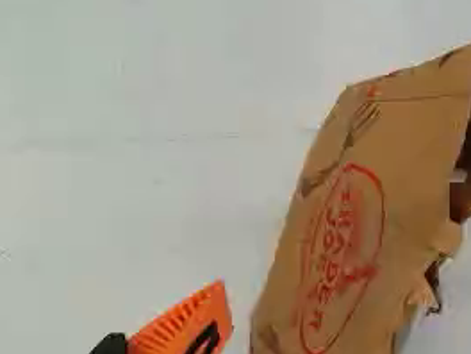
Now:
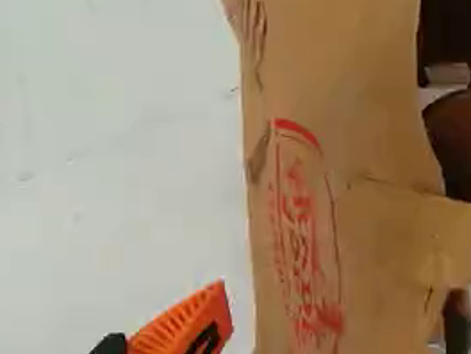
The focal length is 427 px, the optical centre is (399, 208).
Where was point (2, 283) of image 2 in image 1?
[78, 210]
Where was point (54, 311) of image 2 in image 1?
[109, 243]
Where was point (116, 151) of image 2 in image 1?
[209, 145]
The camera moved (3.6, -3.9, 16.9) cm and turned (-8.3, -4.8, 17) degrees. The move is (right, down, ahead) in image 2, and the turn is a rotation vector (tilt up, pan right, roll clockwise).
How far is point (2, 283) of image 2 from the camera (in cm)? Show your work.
In image 1: (78, 210)
Lens distortion: too large to triangulate
Depth ≈ 42.9 cm
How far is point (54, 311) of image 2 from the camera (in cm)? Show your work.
In image 1: (109, 243)
Lens distortion: too large to triangulate
Depth ≈ 43.5 cm
